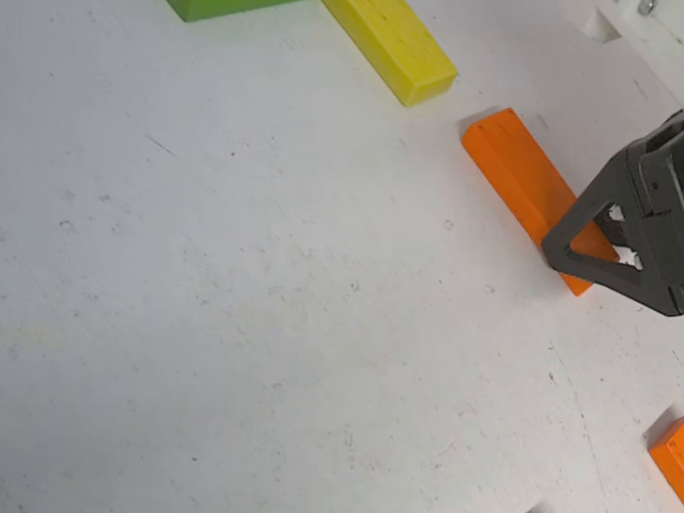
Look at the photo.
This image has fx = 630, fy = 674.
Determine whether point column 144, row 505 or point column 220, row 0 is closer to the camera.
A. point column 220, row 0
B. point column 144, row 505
B
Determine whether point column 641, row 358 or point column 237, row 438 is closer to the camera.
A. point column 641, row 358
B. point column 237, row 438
B
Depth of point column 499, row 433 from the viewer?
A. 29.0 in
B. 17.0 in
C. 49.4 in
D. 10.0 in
D
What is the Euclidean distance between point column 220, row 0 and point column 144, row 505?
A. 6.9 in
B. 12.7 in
A
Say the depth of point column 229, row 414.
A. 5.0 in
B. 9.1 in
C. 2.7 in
B
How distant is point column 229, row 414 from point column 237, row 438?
0.3 in
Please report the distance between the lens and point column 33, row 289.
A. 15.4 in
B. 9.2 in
B
